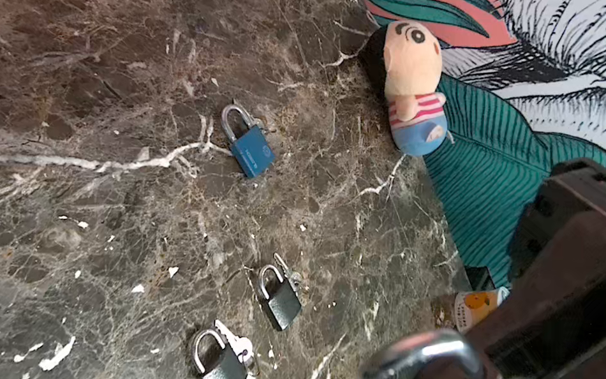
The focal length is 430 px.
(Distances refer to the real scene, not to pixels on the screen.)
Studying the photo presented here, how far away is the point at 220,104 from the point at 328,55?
0.21 meters

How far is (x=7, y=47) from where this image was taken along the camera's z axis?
268 millimetres

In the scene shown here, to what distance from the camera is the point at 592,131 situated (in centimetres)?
59.6

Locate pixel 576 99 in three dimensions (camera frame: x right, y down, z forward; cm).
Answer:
(38.6, -12.0, 59.5)

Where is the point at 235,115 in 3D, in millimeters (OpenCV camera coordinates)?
(-63, -65, 397)

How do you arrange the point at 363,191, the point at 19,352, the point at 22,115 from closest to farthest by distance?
the point at 19,352 → the point at 22,115 → the point at 363,191

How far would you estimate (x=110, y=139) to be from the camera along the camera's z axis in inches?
12.04

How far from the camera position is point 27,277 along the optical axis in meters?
0.25

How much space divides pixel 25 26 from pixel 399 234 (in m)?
0.45

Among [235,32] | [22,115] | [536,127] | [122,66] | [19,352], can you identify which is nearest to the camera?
[19,352]

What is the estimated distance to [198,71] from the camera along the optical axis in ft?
1.24

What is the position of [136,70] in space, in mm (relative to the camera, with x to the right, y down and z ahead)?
(-130, -88, 332)

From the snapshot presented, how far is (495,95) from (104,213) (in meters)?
0.58

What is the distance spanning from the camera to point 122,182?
0.31 metres

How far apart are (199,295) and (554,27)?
57.6cm

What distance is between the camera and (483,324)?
0.412ft

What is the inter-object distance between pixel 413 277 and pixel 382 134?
184mm

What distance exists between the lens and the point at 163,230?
322 mm

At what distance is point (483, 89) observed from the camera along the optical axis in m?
0.66

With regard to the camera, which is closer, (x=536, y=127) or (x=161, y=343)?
(x=161, y=343)

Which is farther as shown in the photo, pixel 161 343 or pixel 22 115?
pixel 161 343

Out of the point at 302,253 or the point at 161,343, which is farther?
the point at 302,253

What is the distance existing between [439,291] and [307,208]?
0.27 m
